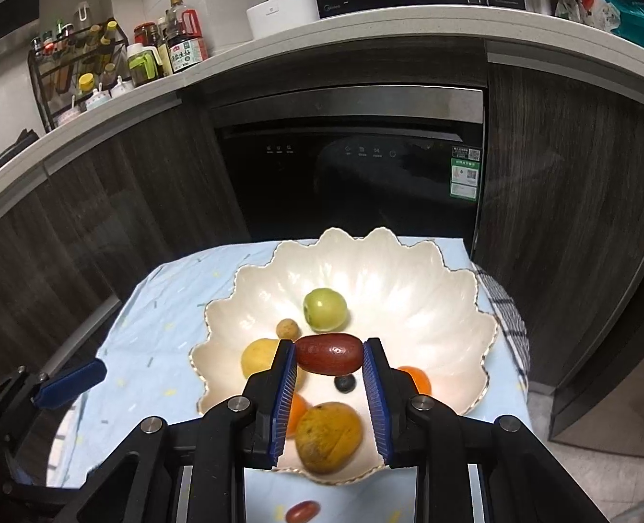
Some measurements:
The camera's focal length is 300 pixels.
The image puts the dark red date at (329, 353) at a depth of 11.4 cm.
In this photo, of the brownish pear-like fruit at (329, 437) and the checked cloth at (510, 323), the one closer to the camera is the brownish pear-like fruit.
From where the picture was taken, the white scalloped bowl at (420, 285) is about 31.4 cm away.
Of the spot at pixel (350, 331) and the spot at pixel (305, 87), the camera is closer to the spot at pixel (350, 331).
